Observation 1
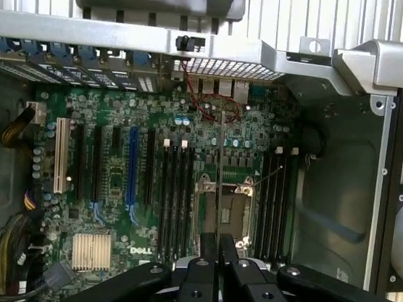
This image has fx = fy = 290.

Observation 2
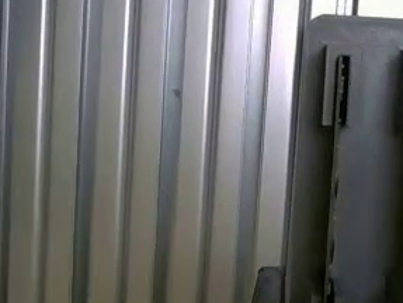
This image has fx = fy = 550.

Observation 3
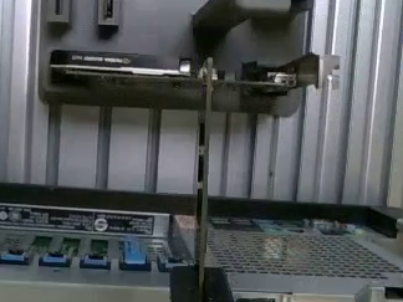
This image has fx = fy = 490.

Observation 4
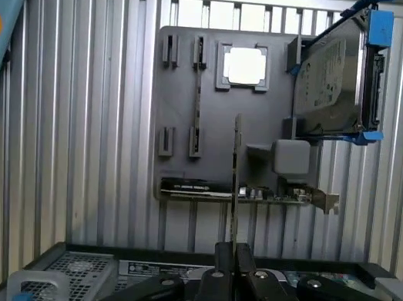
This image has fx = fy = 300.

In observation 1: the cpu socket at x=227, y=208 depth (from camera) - 356 mm
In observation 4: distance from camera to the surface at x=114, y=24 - 384 mm
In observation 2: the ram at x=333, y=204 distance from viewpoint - 243 mm
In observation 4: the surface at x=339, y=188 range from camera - 396 mm
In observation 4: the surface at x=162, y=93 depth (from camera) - 380 mm
